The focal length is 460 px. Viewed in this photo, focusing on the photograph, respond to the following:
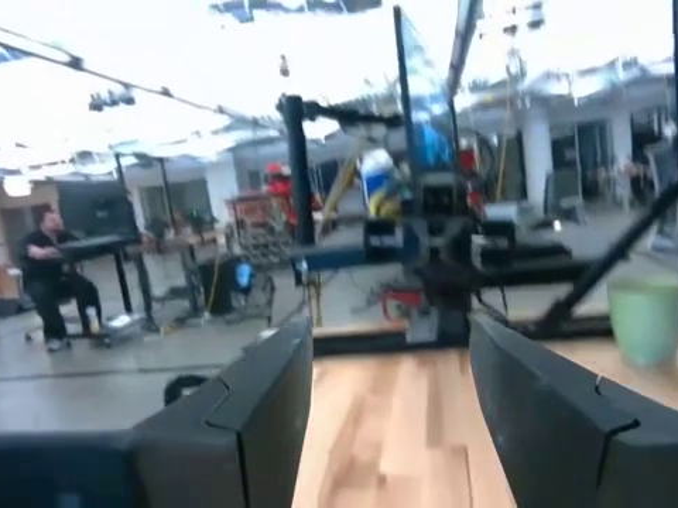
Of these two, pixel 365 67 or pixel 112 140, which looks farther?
pixel 112 140

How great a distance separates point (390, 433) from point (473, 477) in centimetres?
9.8

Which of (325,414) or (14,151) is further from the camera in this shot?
(14,151)

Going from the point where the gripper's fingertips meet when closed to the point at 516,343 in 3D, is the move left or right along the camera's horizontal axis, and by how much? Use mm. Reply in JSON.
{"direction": "right", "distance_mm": 21}

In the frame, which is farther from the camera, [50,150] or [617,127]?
[50,150]

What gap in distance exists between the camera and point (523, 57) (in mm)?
3377

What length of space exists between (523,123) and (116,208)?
3.26 metres

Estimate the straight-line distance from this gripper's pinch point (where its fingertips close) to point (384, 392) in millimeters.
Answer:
436

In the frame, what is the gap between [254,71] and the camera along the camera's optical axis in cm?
375.2

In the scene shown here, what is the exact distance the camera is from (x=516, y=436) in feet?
0.27

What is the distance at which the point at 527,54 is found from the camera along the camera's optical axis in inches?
132.54

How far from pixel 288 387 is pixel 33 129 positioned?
4.94m

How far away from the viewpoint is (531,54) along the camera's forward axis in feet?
11.03

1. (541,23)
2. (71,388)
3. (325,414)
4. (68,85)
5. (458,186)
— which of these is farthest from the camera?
(68,85)

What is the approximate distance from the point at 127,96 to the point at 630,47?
13.155ft

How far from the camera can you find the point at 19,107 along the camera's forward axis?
400.6 cm

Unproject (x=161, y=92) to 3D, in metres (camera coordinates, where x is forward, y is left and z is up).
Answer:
(3.926, 1.504, 1.375)

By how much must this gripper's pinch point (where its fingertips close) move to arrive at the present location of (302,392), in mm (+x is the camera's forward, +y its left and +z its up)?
(-18, 20, -8)

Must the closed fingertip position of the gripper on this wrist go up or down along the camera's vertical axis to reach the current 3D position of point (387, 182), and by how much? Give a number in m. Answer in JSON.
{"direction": "up", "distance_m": 0.114}

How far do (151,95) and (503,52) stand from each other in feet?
9.56

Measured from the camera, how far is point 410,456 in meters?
0.40

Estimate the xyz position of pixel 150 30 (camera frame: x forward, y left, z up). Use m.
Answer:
(3.721, 1.518, 1.806)

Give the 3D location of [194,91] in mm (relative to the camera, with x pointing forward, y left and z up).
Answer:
(3838, 1201, 1357)

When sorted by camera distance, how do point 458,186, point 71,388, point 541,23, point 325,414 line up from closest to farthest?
point 325,414 < point 458,186 < point 71,388 < point 541,23

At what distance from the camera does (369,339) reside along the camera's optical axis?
0.66 m

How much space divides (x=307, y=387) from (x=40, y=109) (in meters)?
4.88

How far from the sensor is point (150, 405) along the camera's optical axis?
8.159ft
